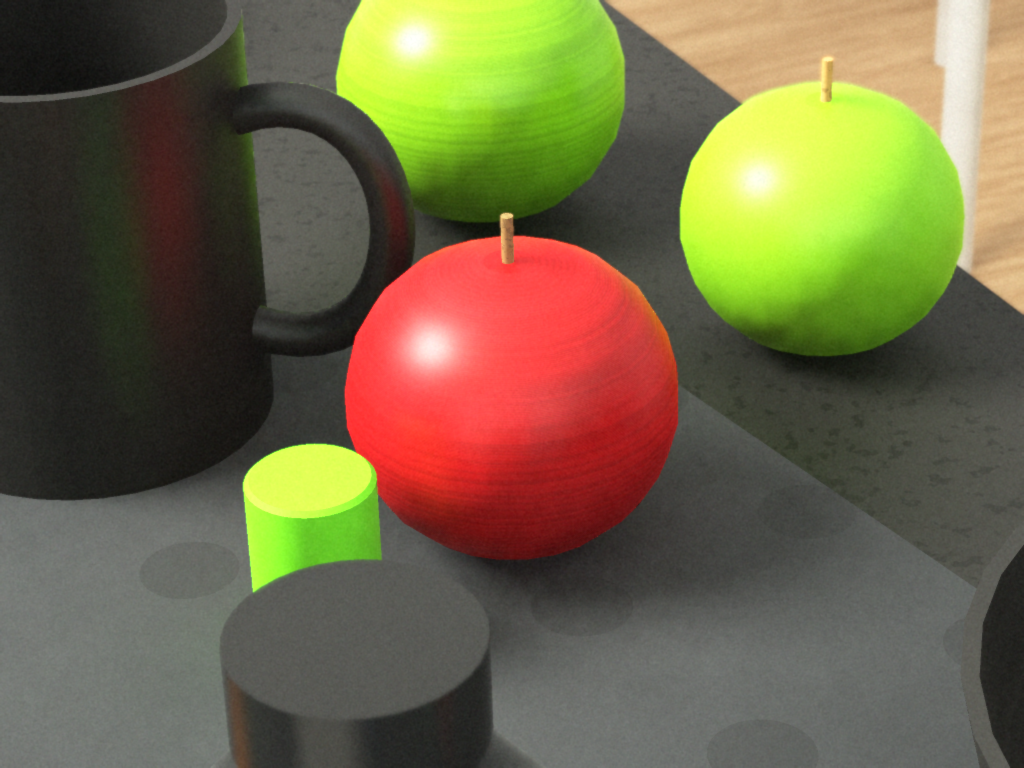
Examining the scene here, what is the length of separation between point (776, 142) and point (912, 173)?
0.031 metres

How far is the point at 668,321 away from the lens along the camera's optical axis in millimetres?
641

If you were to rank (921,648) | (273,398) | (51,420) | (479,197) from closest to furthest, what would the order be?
(921,648) < (51,420) < (273,398) < (479,197)

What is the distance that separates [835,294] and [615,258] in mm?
91

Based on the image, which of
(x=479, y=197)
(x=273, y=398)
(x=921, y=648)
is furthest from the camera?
(x=479, y=197)

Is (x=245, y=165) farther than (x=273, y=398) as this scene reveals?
No

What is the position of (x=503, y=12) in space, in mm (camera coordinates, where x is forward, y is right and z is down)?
(648, -2, -90)

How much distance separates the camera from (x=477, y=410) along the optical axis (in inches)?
20.36

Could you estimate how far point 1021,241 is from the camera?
6.631 ft

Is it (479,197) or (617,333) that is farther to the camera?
(479,197)

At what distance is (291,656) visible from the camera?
0.293 metres

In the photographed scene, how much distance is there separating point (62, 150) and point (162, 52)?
0.074 metres

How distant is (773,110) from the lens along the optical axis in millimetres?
603

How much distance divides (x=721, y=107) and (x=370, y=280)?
196 mm

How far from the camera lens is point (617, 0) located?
8.023ft

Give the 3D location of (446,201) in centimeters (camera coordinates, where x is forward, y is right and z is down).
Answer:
(66.4, -1.6, -4.5)

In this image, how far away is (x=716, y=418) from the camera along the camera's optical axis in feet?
1.973

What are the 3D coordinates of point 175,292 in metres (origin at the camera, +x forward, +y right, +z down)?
(0.563, -0.071, -0.019)

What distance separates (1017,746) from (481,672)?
0.177m

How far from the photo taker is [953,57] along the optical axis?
1890mm

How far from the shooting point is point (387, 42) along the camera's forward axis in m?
0.653

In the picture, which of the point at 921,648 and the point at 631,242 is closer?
the point at 921,648

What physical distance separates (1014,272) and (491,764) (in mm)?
1722
